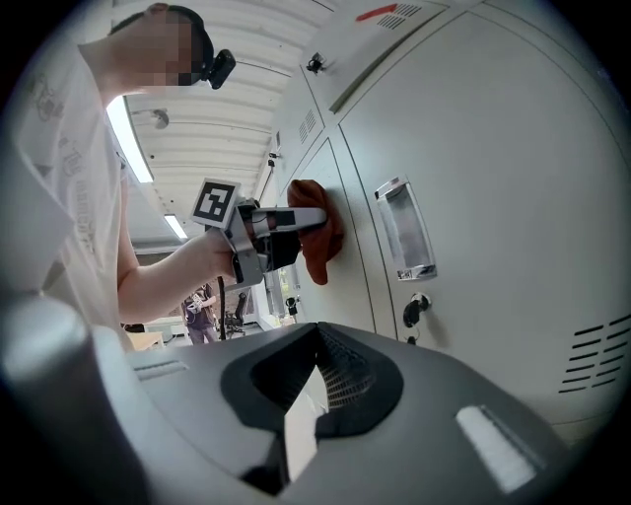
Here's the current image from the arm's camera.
Please report how much more distance separates the camera from the spot at pixel x=181, y=195 than from the spot at pixel x=320, y=209.
Answer: 176.4 cm
Is the spot at pixel x=388, y=136 at a shallower depth than the spot at pixel x=251, y=183?
Answer: yes
Need depth of the spot at pixel x=263, y=164 from the camera.
Answer: 189.0 cm
